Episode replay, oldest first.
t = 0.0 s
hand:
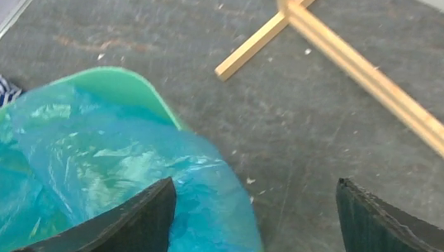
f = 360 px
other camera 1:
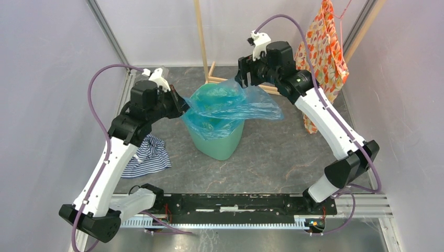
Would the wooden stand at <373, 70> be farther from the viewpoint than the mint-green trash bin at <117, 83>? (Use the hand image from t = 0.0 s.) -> yes
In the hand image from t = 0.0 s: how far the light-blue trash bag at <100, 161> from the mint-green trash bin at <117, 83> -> It's about 74 mm.
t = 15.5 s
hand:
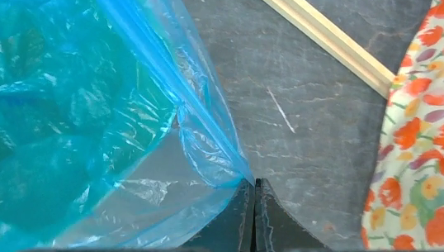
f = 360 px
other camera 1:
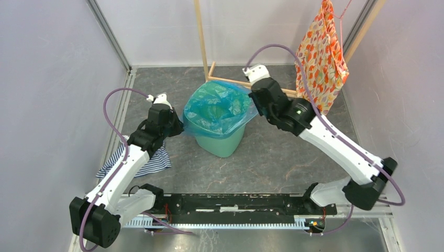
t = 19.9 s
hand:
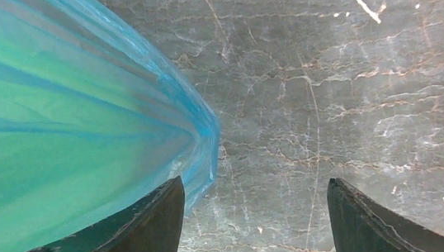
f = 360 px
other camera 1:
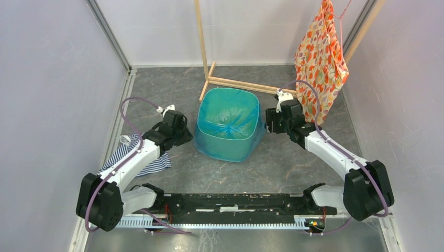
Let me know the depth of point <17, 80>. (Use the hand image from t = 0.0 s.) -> Close to 617 mm.
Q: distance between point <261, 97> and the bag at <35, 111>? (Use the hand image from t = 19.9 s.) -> I get 156 mm.
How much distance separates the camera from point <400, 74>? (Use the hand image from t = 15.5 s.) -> I'd say 464 mm.
